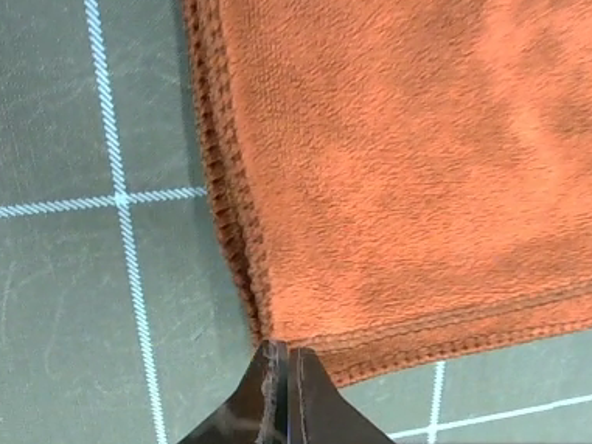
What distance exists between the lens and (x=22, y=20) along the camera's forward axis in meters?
0.153

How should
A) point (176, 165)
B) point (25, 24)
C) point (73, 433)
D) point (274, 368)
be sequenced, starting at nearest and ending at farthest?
point (274, 368), point (25, 24), point (176, 165), point (73, 433)

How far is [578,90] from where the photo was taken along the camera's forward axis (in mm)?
190

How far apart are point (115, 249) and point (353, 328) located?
7.8 centimetres

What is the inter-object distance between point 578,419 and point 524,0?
177 mm

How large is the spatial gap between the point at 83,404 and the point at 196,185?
8.4 centimetres

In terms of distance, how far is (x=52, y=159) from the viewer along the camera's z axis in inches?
6.54

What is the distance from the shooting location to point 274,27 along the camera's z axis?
0.531ft

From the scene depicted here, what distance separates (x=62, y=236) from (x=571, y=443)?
8.96 inches

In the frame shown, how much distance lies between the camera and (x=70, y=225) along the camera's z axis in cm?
17.4

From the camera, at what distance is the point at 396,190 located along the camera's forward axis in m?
0.183

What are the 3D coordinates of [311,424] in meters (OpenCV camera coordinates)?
(0.002, 0.031, 0.089)

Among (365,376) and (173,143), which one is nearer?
(173,143)

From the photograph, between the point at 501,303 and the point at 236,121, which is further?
the point at 501,303

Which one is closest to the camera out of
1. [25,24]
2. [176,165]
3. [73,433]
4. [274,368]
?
[274,368]

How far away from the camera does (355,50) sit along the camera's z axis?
168 mm

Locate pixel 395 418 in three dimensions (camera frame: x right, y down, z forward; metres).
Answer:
(0.039, 0.076, 0.230)

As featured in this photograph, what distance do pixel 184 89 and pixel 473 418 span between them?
169mm

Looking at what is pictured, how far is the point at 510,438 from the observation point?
24.9cm

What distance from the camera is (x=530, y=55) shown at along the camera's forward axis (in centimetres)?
18.1

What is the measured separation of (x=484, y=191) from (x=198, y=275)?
0.092 meters

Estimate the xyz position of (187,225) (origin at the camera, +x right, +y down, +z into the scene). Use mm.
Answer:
(-32, 1, 182)

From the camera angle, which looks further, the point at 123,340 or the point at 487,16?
the point at 123,340
